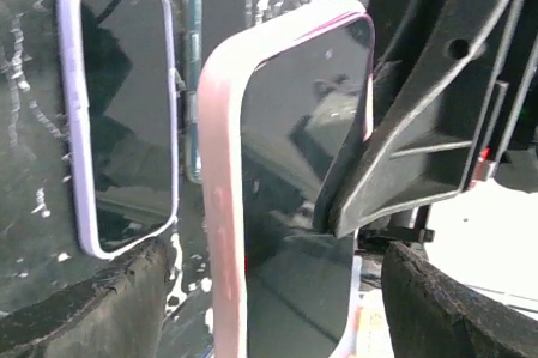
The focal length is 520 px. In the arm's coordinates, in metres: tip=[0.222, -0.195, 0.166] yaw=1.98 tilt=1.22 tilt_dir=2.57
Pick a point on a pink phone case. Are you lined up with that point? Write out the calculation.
Pink phone case: pixel (270, 37)
Spot straight below the gripper: (269, 240)
Error right in the image ≈ -0.004 m
Error up in the image ≈ 0.057 m
Image right, in the arm's axes = (cos(yaw), sin(yaw)) = (cos(1.98), sin(1.98)) = (-0.398, 0.917)
Image up, in the arm's axes = (-sin(yaw), cos(yaw)) = (-0.917, -0.398)
Move = error right · image right + error up · image up = -0.004 · (-0.398, 0.917) + 0.057 · (-0.917, -0.398) = (-0.051, -0.026) m
New position = tip + move = (0.222, -0.195) + (-0.051, -0.026) = (0.171, -0.221) m
Length of the move = √((-0.051)² + (-0.026)²) = 0.057 m
Lined up (within 0.02 m)? 0.057 ≥ 0.02, so no
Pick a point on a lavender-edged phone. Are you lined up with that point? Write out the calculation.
Lavender-edged phone: pixel (112, 12)
Spot straight below the gripper: (269, 240)
Error right in the image ≈ 0.101 m, after correcting for the viewing angle (in raw pixels, the point is left of the landing spot)
Error up in the image ≈ 0.061 m
Image right, in the arm's axes = (cos(yaw), sin(yaw)) = (cos(1.98), sin(1.98)) = (-0.398, 0.917)
Image up, in the arm's axes = (-sin(yaw), cos(yaw)) = (-0.917, -0.398)
Move = error right · image right + error up · image up = 0.101 · (-0.398, 0.917) + 0.061 · (-0.917, -0.398) = (-0.096, 0.068) m
New position = tip + move = (0.222, -0.195) + (-0.096, 0.068) = (0.126, -0.127) m
Length of the move = √((-0.096)² + 0.068²) = 0.118 m
Lined up (within 0.02 m)? 0.118 ≥ 0.02, so no
